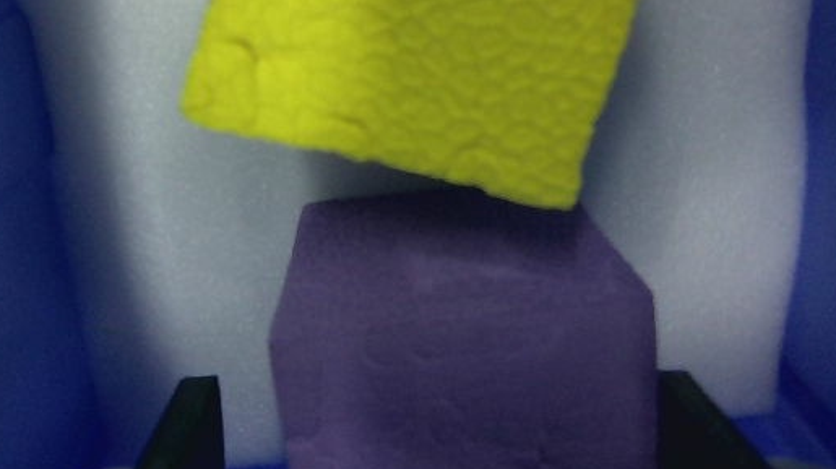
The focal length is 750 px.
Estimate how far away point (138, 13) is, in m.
0.162
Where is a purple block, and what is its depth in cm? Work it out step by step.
Position in the image: (461, 338)
Edge pixels: (271, 352), (655, 352)
Size in pixels = 655 − 271 = 384 px
Physical size ≈ 5.9 cm
Distance = focal length × physical size / size in pixels = 750 × 5.9 / 384 = 11.5 cm
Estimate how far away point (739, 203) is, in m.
0.177
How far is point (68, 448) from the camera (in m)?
0.173
